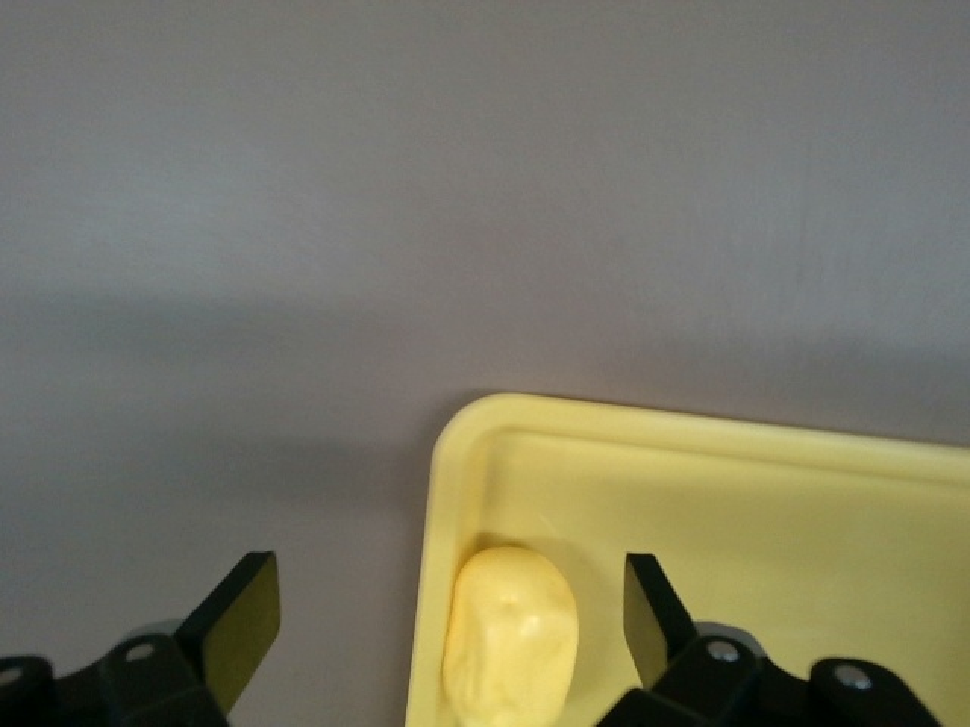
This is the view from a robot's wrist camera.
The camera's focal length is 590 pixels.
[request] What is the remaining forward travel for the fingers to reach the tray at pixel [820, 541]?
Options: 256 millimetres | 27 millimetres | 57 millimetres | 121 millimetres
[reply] 121 millimetres
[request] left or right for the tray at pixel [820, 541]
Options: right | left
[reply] right
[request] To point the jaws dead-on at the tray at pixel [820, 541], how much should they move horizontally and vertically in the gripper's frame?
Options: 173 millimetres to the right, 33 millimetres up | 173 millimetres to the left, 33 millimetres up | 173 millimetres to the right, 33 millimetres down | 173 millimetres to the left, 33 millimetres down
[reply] 173 millimetres to the right, 33 millimetres down
